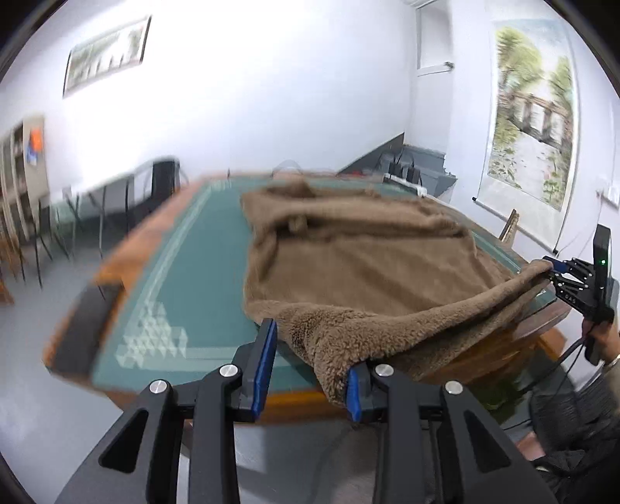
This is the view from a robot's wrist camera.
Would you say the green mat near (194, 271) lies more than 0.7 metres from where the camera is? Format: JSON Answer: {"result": false}
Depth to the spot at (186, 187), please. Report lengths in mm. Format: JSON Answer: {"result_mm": 723}
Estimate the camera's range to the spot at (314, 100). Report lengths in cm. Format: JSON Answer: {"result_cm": 187.9}
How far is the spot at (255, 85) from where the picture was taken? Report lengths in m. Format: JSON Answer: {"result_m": 1.702}
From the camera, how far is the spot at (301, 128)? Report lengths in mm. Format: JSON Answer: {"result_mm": 2017}
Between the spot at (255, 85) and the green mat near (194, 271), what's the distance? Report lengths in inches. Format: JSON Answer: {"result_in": 86.0}
